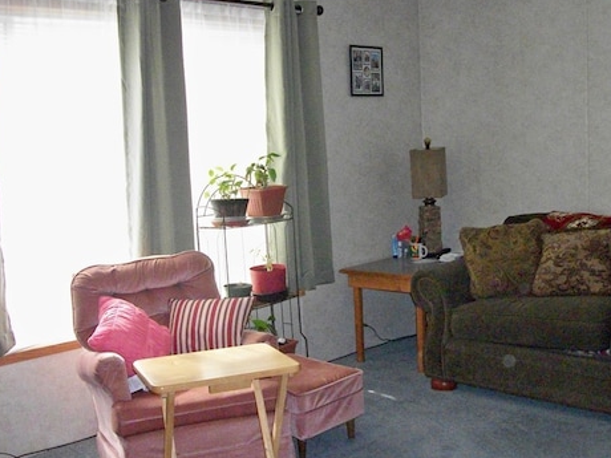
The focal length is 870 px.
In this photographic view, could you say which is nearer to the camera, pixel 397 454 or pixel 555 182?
pixel 397 454

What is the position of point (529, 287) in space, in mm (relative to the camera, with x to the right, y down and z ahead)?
(1226, 320, 4727)

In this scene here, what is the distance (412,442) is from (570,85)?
8.29 ft

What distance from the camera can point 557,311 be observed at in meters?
4.30

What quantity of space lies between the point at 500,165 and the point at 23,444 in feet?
11.0

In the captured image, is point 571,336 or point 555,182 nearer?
point 571,336

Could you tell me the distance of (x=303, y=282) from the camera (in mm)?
5133

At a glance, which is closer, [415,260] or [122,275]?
[122,275]

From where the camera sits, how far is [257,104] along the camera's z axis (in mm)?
5032

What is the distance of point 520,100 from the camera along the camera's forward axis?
18.2 ft

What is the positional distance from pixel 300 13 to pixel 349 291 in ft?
5.84

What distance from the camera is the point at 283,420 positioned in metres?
3.66

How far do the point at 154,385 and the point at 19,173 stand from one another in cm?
159

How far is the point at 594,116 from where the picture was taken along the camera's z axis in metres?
5.21

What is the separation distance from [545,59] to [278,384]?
297 cm

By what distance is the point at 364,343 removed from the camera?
571cm

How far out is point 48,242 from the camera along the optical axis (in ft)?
13.7

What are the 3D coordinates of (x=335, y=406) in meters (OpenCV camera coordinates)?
(0.14, 0.82, 4.00)

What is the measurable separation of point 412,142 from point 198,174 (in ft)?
6.09

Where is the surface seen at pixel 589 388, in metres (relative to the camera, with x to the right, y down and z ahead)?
(1.37, 0.77, 4.14)

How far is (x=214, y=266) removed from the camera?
4646mm
